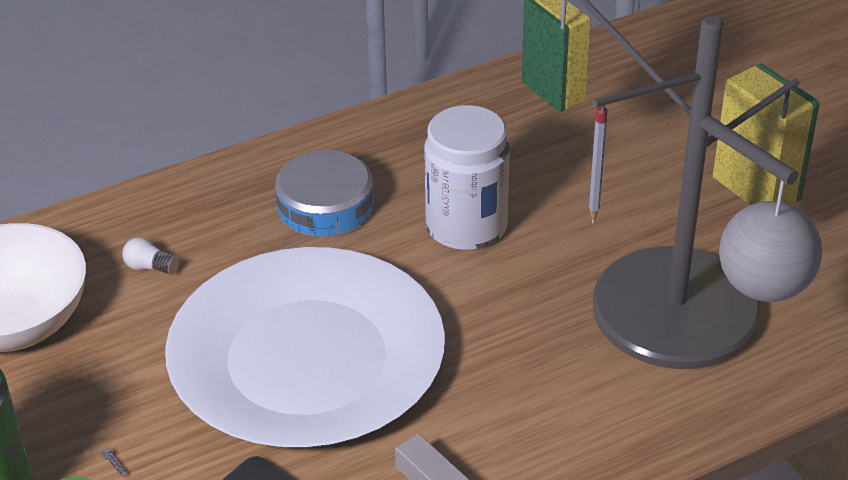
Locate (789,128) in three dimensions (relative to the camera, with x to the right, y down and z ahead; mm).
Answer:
(286, -87, 1248)

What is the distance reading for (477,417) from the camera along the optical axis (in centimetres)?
122.5

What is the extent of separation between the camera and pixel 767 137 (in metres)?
1.263

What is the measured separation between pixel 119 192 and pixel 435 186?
301 mm

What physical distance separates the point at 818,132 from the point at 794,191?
0.196 meters

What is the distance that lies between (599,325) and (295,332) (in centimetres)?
24.6

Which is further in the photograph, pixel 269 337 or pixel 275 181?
pixel 275 181

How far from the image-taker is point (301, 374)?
1.256 m

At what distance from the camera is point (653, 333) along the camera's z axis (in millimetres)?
1270

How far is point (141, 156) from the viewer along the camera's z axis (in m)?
2.756

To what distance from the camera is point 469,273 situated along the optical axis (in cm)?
134.5

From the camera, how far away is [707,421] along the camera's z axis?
47.99 inches

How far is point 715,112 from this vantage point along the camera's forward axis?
4.942 ft

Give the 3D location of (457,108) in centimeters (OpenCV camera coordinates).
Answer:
(2.8, -11.0, 133.6)

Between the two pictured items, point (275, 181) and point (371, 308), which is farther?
point (275, 181)

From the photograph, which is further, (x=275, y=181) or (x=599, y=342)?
(x=275, y=181)

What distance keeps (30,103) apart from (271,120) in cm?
44.3
